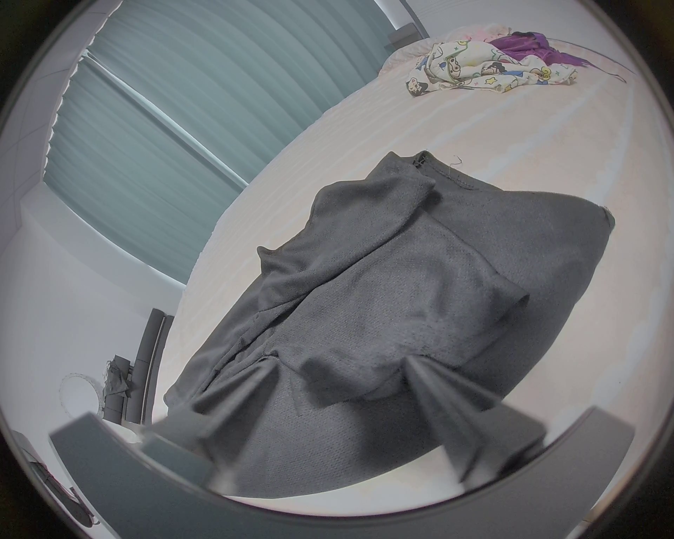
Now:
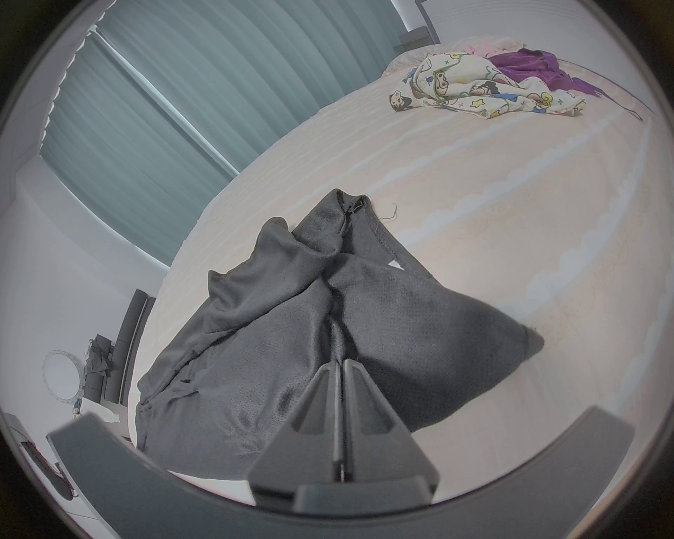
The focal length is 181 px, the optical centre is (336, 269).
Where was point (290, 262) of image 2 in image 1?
[378, 203]
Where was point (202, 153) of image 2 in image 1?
[210, 167]
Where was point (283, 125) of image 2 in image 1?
[287, 132]
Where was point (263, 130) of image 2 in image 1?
[268, 139]
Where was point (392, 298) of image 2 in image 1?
[496, 213]
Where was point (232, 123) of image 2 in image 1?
[237, 135]
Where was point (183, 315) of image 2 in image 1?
[217, 314]
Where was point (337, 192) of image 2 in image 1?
[393, 154]
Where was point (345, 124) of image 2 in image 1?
[362, 115]
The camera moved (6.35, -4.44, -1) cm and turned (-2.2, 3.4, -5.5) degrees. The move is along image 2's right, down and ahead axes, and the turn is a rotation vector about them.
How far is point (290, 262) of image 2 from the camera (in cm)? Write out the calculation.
Match in image 1: (378, 203)
Lens distortion: small
Corrected for the turn = (378, 203) rotated by (2.2, -3.4, 5.5) degrees = (374, 200)
Parallax in x = 374 - 290 = 84 px
Pixels from centre = 374 - 336 = 38 px
Depth = (focal length * move right - pixels from centre * move ahead) / parallax = (181 * 6.35 - 38 * (-1)) / 84 = (1149.35 - (-38)) / 84 = 1187.35 / 84 = 14.1 cm
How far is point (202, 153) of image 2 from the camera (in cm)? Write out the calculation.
Match in image 1: (210, 167)
Lens distortion: too large to triangulate
Depth ~ 111.8 cm
